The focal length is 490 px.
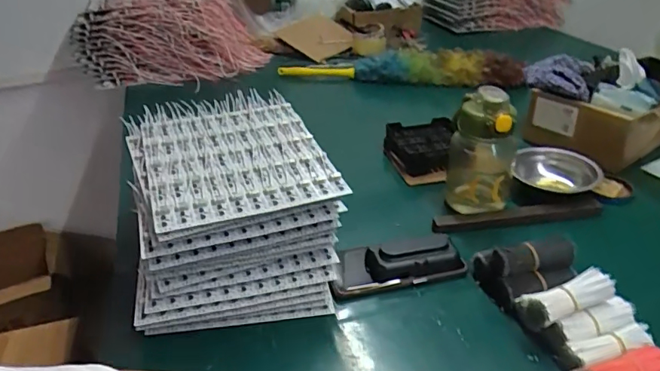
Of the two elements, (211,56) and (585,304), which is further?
(211,56)

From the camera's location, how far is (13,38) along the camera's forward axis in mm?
1162

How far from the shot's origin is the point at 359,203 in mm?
1500

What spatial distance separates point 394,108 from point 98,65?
2.311 ft

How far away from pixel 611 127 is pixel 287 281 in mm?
518

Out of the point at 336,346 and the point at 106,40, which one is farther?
the point at 106,40

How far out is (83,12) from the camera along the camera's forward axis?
107.3cm

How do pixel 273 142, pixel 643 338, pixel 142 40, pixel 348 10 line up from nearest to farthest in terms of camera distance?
1. pixel 643 338
2. pixel 273 142
3. pixel 142 40
4. pixel 348 10

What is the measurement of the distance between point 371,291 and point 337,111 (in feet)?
2.410

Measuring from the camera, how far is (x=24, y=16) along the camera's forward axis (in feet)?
3.647

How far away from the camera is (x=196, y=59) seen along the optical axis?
1.183 metres

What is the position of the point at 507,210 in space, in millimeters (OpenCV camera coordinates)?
(244, 34, 675)

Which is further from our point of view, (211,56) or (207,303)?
(211,56)

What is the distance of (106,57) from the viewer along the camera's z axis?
114.3cm

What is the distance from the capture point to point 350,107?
3.959ft

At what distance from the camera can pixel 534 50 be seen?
3.655 feet

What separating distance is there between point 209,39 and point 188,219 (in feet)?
2.656

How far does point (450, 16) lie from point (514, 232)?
0.871m

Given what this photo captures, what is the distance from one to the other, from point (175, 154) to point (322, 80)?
26.01 inches

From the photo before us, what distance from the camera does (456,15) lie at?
1352 mm

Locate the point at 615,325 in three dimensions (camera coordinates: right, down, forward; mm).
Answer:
(280, 137, 483)

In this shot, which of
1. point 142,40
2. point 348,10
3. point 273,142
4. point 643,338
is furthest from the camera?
point 348,10

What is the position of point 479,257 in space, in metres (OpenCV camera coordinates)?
(0.176, 0.085, 0.579)
